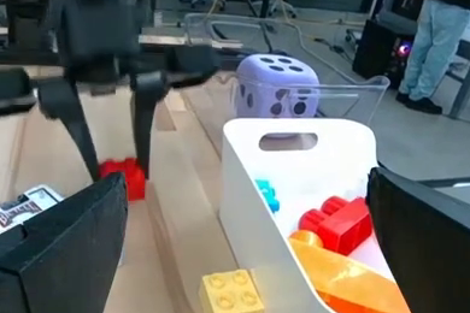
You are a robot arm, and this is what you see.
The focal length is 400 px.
The TCP must translate sideways to align with the red block at x=333, y=222, by 75 mm right.
From the end effector fingertips to the yellow block at x=231, y=297 it is 157 mm.
Per the wrist feed, pointing the jaws at the red block at x=333, y=222 needs a move down.
